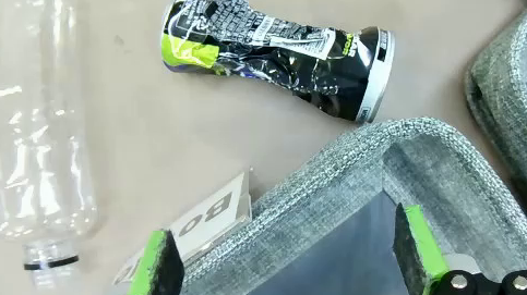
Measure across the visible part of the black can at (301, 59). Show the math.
Actual span ≈ 12.4 cm
Opposite edges: (163, 27), (387, 80)
Span in the image = √((387 − 163)² + (80 − 27)²) = 230 px
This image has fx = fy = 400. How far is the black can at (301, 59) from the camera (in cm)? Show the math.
Distance from the camera = focal length × actual span / span in the image = 400 × 12.4 / 230 = 21.6 cm
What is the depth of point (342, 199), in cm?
23.3
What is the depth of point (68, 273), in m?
0.25
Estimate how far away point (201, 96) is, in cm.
25.9
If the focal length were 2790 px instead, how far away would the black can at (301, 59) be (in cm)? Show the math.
Distance from the camera = focal length × actual span / span in the image = 2790 × 12.4 / 230 = 150.4 cm
